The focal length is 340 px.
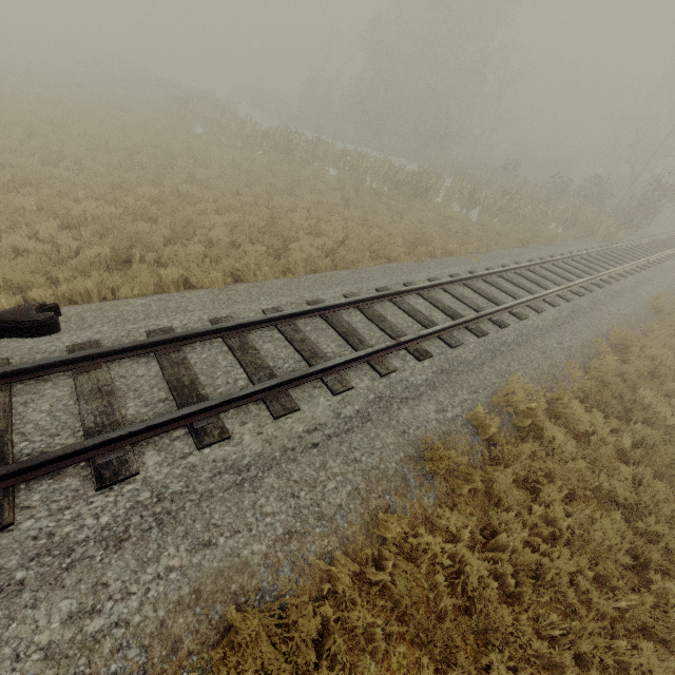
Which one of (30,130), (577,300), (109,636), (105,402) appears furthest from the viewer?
(30,130)

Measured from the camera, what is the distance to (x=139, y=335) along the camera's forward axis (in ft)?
17.9

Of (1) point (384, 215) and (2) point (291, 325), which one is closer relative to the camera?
(2) point (291, 325)

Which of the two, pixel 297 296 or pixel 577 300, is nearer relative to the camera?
pixel 297 296

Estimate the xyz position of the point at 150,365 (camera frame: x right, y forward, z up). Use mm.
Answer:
(-2778, 5008, -415)

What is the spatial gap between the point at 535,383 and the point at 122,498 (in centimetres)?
738

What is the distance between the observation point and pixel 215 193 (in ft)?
41.7

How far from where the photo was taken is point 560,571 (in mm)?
4273

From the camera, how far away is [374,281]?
30.4 ft

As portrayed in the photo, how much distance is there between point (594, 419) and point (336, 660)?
652cm

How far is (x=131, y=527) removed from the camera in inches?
134

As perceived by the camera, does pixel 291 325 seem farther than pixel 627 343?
No

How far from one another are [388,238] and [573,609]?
1120 cm

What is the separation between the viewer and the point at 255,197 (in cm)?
1413

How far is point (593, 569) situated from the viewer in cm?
445

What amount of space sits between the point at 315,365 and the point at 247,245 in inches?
232

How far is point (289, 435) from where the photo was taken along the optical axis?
4.60m

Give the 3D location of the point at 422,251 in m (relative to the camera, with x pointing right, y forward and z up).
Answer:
(2.97, 11.81, 3.01)

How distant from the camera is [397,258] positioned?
11539 mm

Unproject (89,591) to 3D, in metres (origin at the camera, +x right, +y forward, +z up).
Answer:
(-2.20, 3.00, -2.25)

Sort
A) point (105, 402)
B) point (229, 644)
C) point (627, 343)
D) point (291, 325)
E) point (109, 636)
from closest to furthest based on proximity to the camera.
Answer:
point (109, 636)
point (229, 644)
point (105, 402)
point (291, 325)
point (627, 343)
